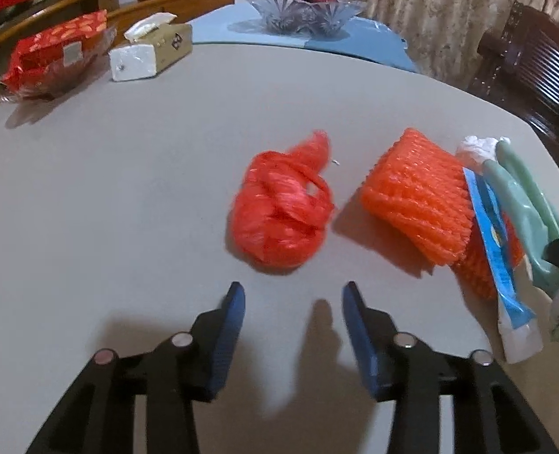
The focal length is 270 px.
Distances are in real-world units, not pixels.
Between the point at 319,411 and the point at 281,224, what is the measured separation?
0.308ft

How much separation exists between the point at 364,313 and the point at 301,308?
5.1 cm

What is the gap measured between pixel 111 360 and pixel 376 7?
241.4 cm

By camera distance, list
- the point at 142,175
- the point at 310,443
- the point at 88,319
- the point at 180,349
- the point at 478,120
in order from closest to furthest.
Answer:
1. the point at 180,349
2. the point at 310,443
3. the point at 88,319
4. the point at 142,175
5. the point at 478,120

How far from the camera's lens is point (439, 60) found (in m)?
1.50

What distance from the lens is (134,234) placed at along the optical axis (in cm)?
16.1

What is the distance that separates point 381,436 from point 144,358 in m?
0.11

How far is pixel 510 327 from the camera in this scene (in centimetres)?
10.9

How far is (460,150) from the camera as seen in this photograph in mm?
191

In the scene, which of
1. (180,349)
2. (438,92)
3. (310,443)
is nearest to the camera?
(180,349)

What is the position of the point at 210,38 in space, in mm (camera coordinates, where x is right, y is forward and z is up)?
(-140, 421, 363)

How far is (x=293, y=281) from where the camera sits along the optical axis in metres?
0.15

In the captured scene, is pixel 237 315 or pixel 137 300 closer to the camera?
pixel 237 315

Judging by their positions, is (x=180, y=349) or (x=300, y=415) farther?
(x=300, y=415)

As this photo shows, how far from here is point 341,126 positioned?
24.2cm

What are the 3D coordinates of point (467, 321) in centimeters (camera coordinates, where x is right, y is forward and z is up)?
(11.5, 13.1, -5.9)

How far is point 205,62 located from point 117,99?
14.2cm

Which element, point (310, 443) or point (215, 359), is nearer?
point (215, 359)

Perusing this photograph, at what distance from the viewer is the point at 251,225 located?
5.31 inches

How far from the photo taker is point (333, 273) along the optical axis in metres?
0.15

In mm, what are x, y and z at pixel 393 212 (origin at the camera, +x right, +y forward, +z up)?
(61, 137, 8)

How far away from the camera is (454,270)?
0.15 metres

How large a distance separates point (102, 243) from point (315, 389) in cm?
15.8
